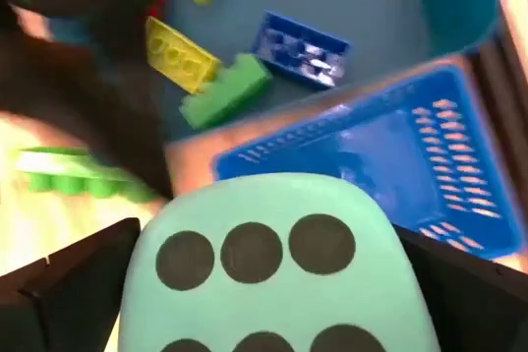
(1) Determine whether the blue basket at (385, 162) is positioned to the right of the gripper in the frame.
Solution: Yep.
(2) How far does the hand have to reach forward to get level with the blue basket at (385, 162)?
Solution: 0.127 meters.
